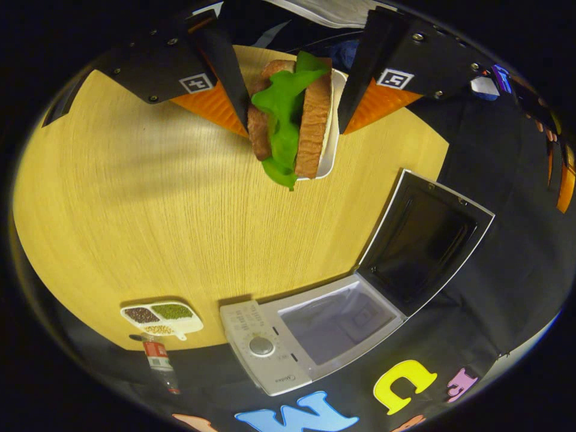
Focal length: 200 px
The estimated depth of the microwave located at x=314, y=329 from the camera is 0.36 metres.
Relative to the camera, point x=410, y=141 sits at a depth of 0.35 metres.
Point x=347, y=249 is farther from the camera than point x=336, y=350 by 0.15 metres.
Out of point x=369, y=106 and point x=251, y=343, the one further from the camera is point x=251, y=343.
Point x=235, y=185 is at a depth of 0.24 metres.
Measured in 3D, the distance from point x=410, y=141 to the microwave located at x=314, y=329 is 0.54 metres.
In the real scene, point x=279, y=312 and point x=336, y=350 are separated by 0.15 metres, point to point.
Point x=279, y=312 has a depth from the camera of 0.37 metres.
